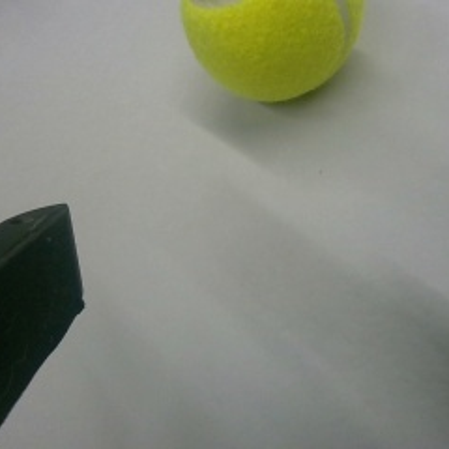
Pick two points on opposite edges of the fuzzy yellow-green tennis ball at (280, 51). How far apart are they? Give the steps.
Real span ≈ 5.6 cm
Opposite edges: (193, 51), (350, 51)
Apparent span = 350 - 193 = 157 px
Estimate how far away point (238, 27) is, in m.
0.128
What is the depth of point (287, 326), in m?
0.129
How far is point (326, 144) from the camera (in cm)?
15.7
